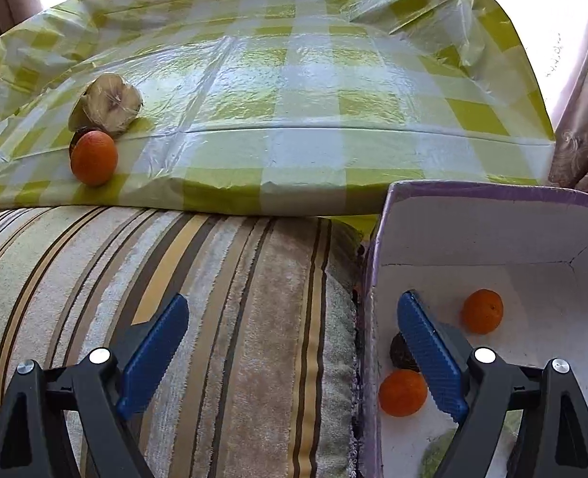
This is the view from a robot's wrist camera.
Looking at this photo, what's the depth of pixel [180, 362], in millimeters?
~121 millimeters
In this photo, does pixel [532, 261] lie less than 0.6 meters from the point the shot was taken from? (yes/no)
yes
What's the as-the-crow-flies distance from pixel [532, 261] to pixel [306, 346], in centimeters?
~28.8 centimeters
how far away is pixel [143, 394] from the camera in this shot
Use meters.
~0.070 meters
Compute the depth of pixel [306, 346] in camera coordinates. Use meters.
~0.148 meters
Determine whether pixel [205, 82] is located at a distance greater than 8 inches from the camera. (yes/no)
yes
